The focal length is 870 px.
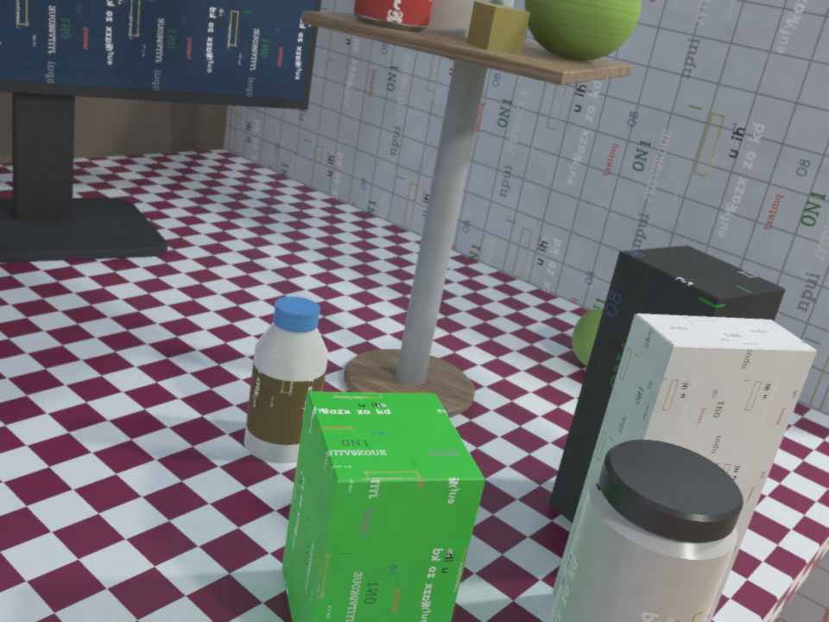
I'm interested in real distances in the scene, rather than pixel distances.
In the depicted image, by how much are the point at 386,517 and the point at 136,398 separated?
0.312 meters

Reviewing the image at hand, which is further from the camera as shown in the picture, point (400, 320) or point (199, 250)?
point (199, 250)

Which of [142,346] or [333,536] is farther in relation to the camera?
[142,346]

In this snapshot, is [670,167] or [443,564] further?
[670,167]

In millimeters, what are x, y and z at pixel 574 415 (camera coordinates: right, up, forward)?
(108, -70, 584)

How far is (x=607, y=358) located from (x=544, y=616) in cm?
16.3

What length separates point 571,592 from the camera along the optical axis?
413mm

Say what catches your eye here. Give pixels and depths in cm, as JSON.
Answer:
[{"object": "jar", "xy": [650, 537], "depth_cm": 37.7}, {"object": "bottle", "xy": [284, 379], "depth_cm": 57.6}]

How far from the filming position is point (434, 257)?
0.682m

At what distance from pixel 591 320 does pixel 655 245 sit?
0.156 m

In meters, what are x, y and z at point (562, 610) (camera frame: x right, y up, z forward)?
(0.072, -0.145, 0.421)

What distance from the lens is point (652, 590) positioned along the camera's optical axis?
1.251ft

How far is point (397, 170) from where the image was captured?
113.3cm

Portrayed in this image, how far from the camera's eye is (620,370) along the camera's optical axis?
18.31 inches

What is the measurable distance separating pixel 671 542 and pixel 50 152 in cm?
75.7

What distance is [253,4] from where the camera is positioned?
0.931 metres

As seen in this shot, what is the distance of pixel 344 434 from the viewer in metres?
0.425

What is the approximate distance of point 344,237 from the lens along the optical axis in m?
1.073
